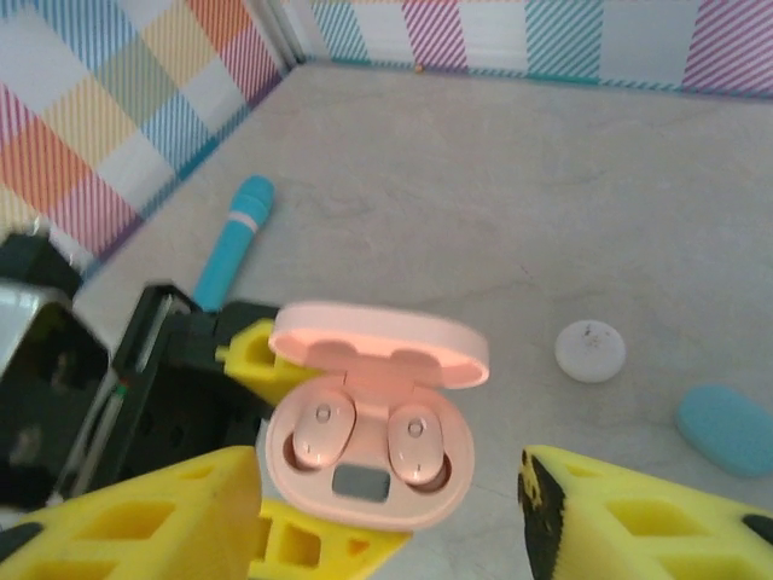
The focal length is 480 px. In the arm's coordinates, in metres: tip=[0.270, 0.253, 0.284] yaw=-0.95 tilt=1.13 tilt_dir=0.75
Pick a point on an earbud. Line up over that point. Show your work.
Earbud: pixel (414, 434)
Spot straight below the gripper: (431, 514)
Error right in the picture ≈ -0.001 m
Error up in the picture ≈ 0.019 m
Picture right, in the arm's axes = (cos(yaw), sin(yaw)) = (cos(-0.95), sin(-0.95)) = (0.582, -0.813)
Picture up, in the arm's axes = (-sin(yaw), cos(yaw)) = (0.813, 0.582)
Move = error right × picture right + error up × picture up = -0.001 × (0.582, -0.813) + 0.019 × (0.813, 0.582) = (0.015, 0.012) m
New position = tip + move = (0.270, 0.253) + (0.015, 0.012) = (0.285, 0.265) m
Distance to move = √(0.015² + 0.012²) = 0.019 m
Lined up before moving (within 0.02 m)? 0.019 < 0.02, so yes
